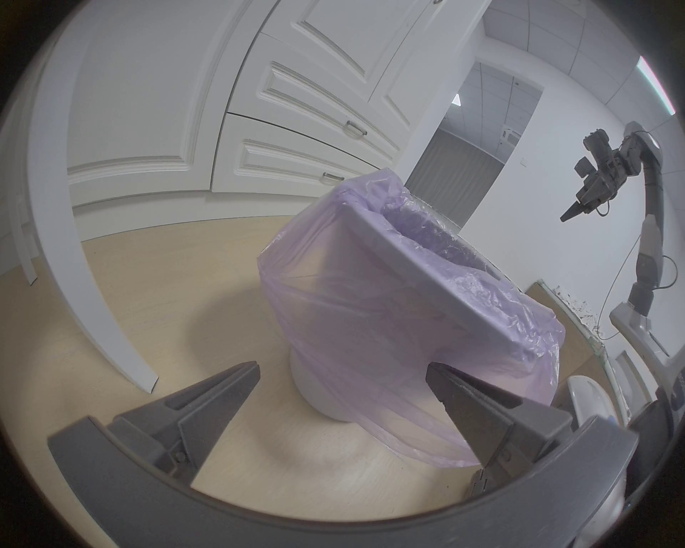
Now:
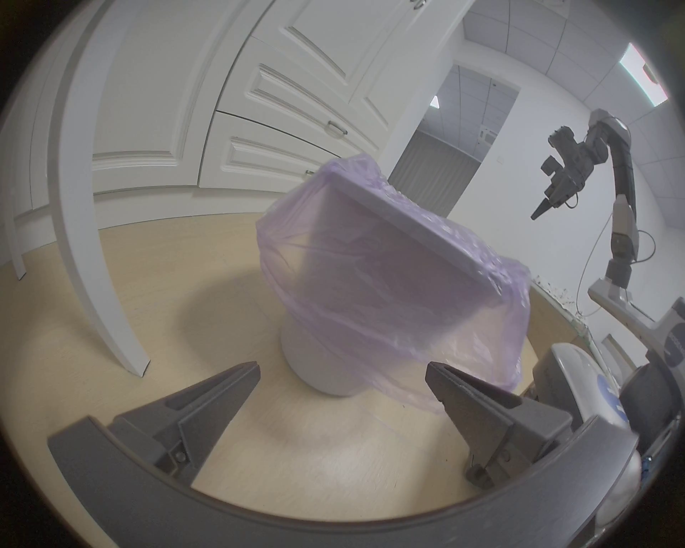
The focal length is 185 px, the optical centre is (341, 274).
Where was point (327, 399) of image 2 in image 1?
[334, 423]
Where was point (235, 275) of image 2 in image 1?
[246, 286]
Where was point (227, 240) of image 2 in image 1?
[240, 247]
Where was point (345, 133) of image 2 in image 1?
[364, 133]
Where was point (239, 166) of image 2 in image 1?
[254, 169]
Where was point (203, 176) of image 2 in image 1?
[216, 180]
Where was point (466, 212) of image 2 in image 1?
[488, 215]
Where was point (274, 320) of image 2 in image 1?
[285, 337]
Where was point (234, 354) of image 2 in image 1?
hidden
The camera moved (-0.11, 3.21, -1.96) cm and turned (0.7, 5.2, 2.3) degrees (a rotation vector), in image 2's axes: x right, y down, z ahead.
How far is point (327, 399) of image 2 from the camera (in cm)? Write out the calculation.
In image 1: (334, 423)
Lens distortion: too large to triangulate
Estimated depth ≈ 22.0 cm
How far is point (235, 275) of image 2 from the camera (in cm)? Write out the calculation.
In image 1: (246, 286)
Lens distortion: too large to triangulate
Estimated depth ≈ 31.8 cm
